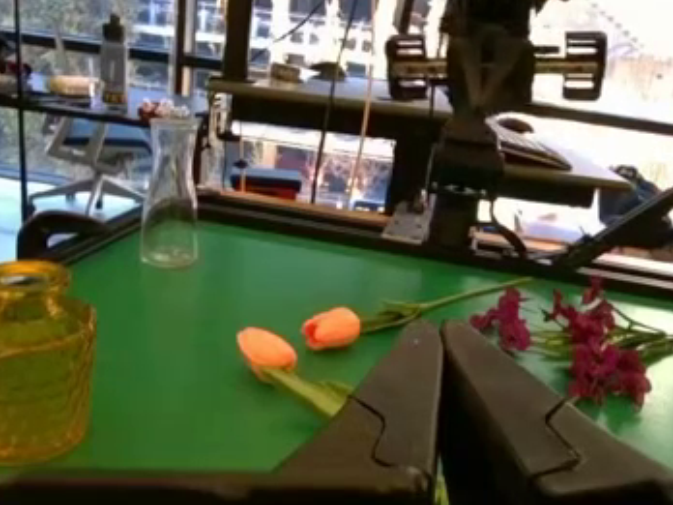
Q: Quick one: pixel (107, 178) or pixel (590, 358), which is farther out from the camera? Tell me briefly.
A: Of pixel (590, 358) and pixel (107, 178), the one farther from the camera is pixel (107, 178).
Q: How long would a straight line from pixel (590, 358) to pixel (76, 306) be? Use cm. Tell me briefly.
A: distance from pixel (590, 358) to pixel (76, 306) is roughly 38.5 centimetres
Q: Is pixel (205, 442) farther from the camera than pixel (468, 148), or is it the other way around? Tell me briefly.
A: Seen from the camera, of pixel (205, 442) and pixel (468, 148) the further one is pixel (468, 148).
